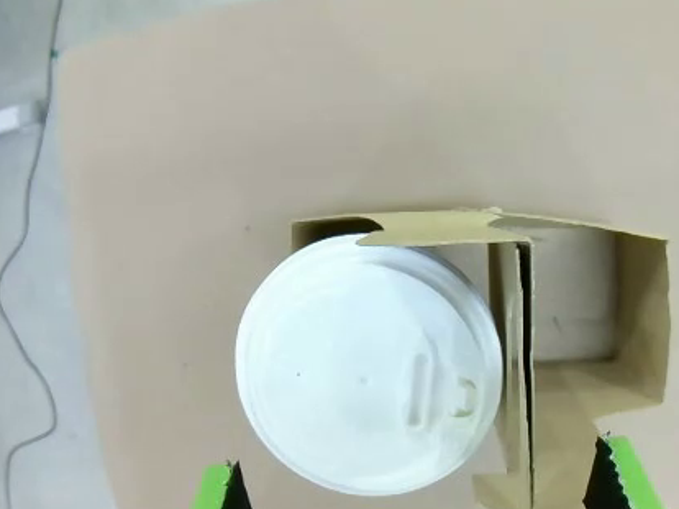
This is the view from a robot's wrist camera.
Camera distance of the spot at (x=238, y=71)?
36.4 cm
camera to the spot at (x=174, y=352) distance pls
37.8 cm
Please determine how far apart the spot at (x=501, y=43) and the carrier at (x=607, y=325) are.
18.6 cm
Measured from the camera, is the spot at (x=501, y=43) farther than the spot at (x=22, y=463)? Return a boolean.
false
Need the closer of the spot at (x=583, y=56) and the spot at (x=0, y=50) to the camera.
the spot at (x=583, y=56)
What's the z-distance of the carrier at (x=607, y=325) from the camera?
33.9 cm
